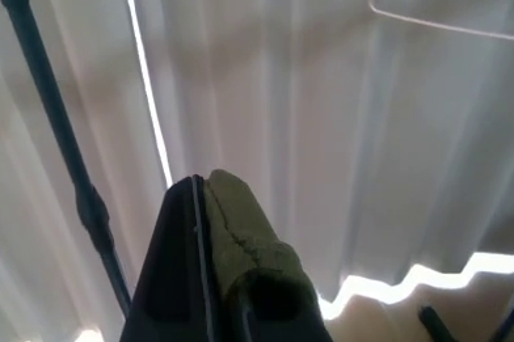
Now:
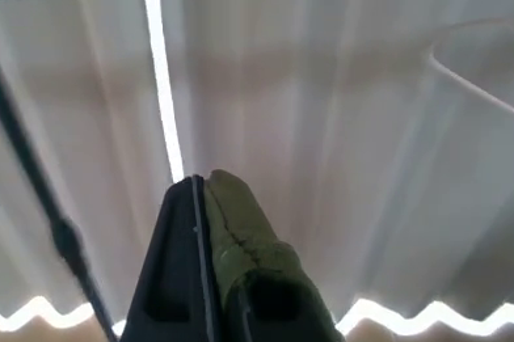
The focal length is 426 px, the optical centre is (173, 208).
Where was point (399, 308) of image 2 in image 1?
[383, 277]
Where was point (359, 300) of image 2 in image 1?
[348, 278]
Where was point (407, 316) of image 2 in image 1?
[392, 283]
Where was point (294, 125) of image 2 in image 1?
[269, 101]
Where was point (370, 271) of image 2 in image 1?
[351, 246]
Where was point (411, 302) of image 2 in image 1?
[393, 268]
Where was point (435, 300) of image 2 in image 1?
[415, 263]
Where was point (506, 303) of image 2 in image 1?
[475, 252]
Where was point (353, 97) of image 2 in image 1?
[316, 67]
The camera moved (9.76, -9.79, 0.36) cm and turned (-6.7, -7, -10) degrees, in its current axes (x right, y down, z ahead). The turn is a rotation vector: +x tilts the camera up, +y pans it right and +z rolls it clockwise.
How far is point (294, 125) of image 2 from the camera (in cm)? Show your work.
Match in image 1: (269, 101)
Lens distortion: small
With the camera's turn undone = (269, 101) rotated by (6.7, 7, 10) degrees = (353, 66)
Parallax in x = 353 − 294 = 59 px
Pixels from centre = 353 − 173 = 180 px
Depth = (focal length × move right − pixels from centre × move ahead) / parallax = (426 × 9.76 − 180 × 0.36) / 59 = (4157.76 − 64.8) / 59 = 4092.96 / 59 = 69.4 cm
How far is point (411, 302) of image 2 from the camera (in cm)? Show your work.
Match in image 1: (393, 268)
Lens distortion: small
With the camera's turn undone = (393, 268) rotated by (6.7, 7, 10) degrees = (449, 264)
Parallax in x = 449 − 411 = 38 px
Pixels from centre = 449 − 173 = 276 px
Depth = (focal length × move right − pixels from centre × move ahead) / parallax = (426 × 9.76 − 276 × 0.36) / 38 = (4157.76 − 99.36) / 38 = 4058.4 / 38 = 106.8 cm
